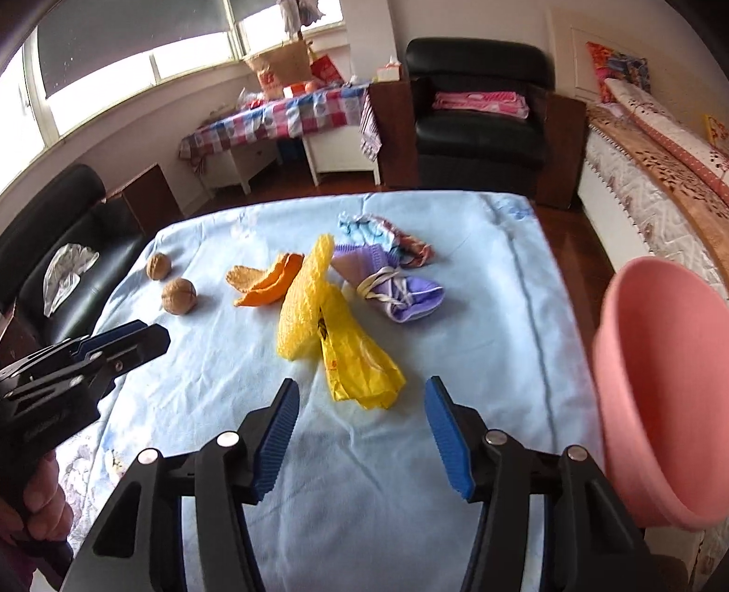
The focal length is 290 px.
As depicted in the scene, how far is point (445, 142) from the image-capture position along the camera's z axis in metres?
1.044

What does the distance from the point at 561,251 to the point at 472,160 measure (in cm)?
52.2

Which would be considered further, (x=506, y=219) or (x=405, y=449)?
(x=506, y=219)

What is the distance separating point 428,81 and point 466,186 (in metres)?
0.607

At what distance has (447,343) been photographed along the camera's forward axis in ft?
0.596

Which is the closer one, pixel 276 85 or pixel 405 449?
pixel 405 449

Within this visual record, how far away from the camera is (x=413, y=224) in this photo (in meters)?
0.267

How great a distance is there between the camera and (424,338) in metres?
0.187

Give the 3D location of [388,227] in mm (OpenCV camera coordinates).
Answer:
(20, -58, 236)

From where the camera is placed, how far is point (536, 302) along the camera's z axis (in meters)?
0.179

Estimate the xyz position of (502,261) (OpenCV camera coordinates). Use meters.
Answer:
(0.111, -0.029, 0.212)

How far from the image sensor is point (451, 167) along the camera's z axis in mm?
1124

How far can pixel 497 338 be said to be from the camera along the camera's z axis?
0.574ft

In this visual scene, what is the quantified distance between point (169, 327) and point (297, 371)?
0.157 metres

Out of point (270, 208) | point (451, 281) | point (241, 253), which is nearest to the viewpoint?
point (451, 281)

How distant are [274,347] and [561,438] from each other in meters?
0.199

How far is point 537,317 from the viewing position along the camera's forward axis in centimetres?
17.1
